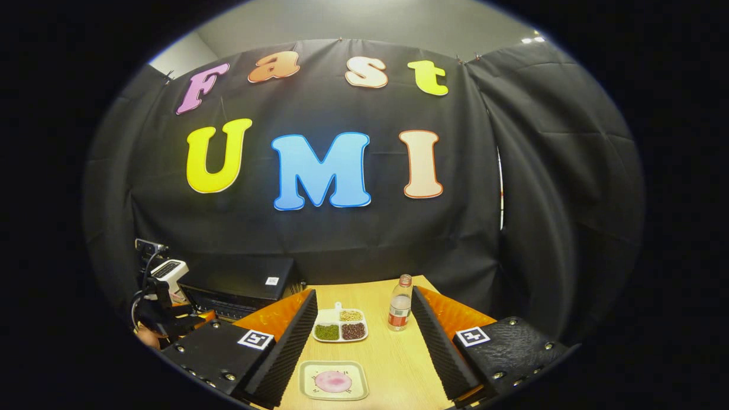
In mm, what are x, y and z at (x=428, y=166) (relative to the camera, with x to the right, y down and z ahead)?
(252, -172, 703)

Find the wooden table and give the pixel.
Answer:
(395,361)

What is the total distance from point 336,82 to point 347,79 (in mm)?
47

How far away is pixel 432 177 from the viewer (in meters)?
0.711

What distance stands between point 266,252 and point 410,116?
823mm

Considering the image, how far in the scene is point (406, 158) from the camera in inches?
26.97

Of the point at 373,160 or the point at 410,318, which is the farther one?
the point at 373,160

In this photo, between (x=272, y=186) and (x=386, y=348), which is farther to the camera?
(x=272, y=186)

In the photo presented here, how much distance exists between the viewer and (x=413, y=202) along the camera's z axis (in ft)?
2.336

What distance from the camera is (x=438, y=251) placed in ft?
2.506

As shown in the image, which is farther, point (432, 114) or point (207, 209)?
point (432, 114)

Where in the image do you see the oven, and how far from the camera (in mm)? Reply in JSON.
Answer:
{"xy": [241, 284], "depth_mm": 360}

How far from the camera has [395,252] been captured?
0.723 metres

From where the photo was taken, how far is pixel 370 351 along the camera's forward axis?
342 millimetres

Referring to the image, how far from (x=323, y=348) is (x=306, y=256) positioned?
387mm

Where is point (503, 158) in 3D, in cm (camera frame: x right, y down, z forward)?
(63.8, -24.9, 67.5)

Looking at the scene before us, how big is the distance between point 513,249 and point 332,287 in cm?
80.4

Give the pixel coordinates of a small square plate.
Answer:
[334,380]

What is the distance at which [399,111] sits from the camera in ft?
2.167

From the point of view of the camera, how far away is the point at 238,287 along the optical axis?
1.138 ft

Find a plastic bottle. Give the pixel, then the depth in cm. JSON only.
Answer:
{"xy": [399, 311], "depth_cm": 40.3}
